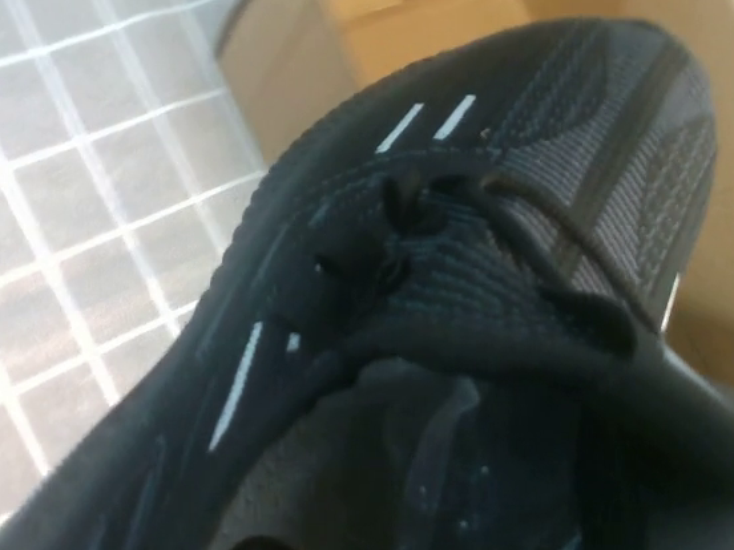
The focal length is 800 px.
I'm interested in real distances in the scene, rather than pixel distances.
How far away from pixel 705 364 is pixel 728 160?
137mm

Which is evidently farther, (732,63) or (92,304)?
(732,63)

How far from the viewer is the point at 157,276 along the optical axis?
1.281 feet

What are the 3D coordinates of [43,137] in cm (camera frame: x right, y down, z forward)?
(-15.6, -6.6, 38.3)

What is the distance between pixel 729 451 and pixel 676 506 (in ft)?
0.05

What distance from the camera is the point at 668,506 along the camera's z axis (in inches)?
3.26

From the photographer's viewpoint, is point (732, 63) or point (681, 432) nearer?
point (681, 432)

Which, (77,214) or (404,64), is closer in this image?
(77,214)

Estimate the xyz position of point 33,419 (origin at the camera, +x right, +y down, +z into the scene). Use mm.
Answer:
(-150, 65, 357)

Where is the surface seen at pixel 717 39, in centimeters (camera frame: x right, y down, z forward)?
(17.6, -11.9, 41.3)

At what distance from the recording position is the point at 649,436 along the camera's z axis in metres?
0.10

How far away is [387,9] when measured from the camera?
47.2 centimetres

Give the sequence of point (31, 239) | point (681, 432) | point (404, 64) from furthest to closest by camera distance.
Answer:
point (404, 64), point (31, 239), point (681, 432)

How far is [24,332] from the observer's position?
0.36m

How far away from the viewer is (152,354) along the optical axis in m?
0.38

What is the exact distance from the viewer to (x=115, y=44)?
1.329 feet

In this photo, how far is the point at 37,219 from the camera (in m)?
0.37

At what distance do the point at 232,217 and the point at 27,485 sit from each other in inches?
6.26

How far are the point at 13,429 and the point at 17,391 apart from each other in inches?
0.67

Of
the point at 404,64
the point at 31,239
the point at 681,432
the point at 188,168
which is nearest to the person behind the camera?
the point at 681,432

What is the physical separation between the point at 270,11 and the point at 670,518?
30.5 cm

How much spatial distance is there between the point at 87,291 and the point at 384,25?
0.23m

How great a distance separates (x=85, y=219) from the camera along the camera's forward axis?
383 millimetres
